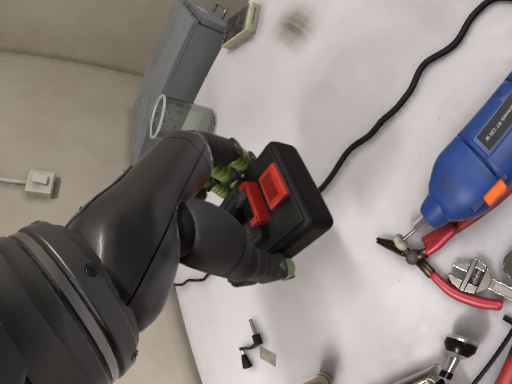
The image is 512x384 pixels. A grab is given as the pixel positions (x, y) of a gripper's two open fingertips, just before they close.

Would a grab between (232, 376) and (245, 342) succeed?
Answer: No

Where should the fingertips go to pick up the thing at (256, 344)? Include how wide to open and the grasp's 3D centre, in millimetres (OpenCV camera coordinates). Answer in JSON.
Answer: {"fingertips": [[247, 314], [255, 371]], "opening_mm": 89, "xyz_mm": [-6, 215, 332]}

